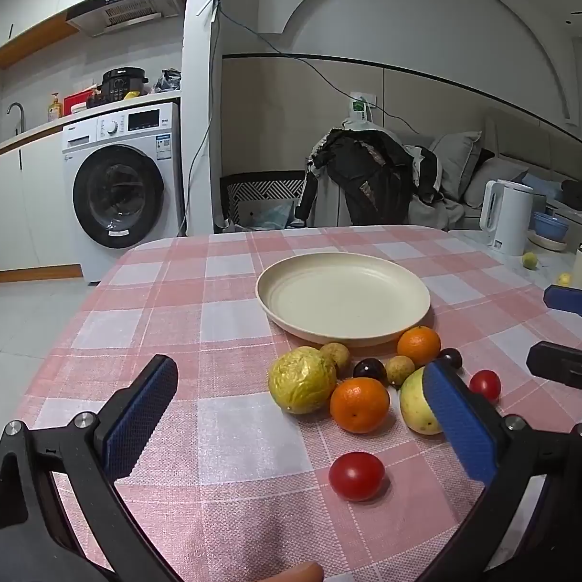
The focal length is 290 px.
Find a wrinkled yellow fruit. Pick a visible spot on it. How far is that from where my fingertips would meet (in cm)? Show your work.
Where the fingertips would meet: at (298, 349), depth: about 13.1 cm
Wrinkled yellow fruit: at (300, 379), depth: about 17.9 cm
Forward = object depth - fingertip depth = 17.9 - 13.1 = 4.8 cm
Right of the fingertips: about 0.1 cm
Down from the fingertips: about 3.3 cm
Straight-line distance = sqrt(forward^2 + right^2 + down^2) = sqrt(4.8^2 + 0.1^2 + 3.3^2) = 5.8 cm
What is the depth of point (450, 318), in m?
0.31
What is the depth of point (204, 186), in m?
1.21
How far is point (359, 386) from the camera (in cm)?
17.5
